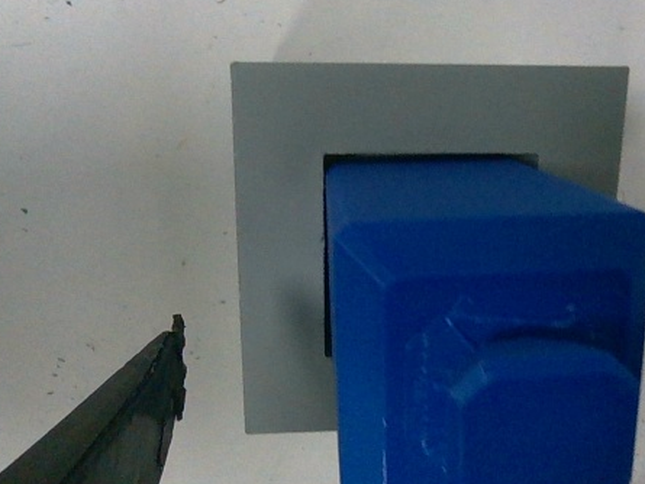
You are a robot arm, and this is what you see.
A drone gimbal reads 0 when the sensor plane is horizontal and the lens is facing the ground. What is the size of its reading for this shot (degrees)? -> ~14°
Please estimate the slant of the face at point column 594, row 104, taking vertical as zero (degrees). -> ~89°
